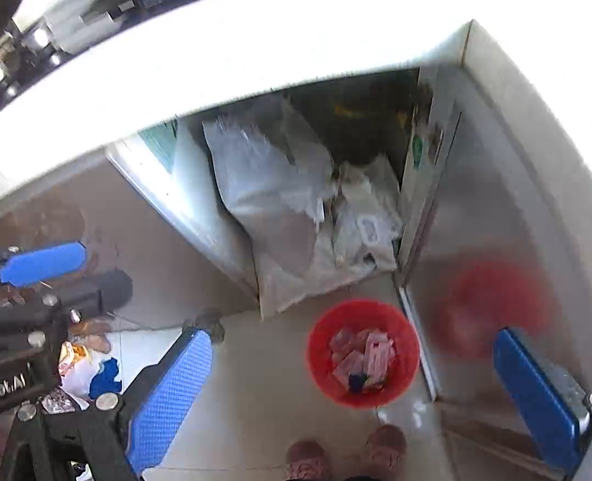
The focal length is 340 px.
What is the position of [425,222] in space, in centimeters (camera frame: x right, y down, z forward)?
(19.2, -2.7, 47.1)

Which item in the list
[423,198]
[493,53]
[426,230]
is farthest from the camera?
[426,230]

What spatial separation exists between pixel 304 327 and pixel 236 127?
23.09 inches

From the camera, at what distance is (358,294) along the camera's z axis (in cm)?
89.1

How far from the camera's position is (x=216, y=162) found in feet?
1.79

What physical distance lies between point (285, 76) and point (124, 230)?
0.33 m

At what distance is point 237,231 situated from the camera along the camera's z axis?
70.1 cm

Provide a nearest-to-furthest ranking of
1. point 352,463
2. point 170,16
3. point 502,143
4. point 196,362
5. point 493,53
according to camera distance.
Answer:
point 196,362
point 493,53
point 502,143
point 170,16
point 352,463

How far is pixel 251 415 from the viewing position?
81.6 cm

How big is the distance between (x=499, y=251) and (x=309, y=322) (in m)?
0.70

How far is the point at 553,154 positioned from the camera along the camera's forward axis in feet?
0.42

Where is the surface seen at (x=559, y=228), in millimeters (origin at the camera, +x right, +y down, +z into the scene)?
(137, -6, 134)

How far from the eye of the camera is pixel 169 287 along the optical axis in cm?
64.4

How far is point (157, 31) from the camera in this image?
221mm

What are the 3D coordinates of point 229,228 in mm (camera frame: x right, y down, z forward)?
(-132, -24, 647)

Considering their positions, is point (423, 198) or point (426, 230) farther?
point (426, 230)

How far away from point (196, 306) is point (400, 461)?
63.2 cm

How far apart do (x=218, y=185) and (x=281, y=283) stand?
302 mm

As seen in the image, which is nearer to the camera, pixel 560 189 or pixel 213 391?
pixel 560 189

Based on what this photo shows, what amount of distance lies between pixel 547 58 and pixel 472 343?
35.0 centimetres

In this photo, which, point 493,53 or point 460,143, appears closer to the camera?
point 493,53

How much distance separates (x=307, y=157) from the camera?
1.714ft

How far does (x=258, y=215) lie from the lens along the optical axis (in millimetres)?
575
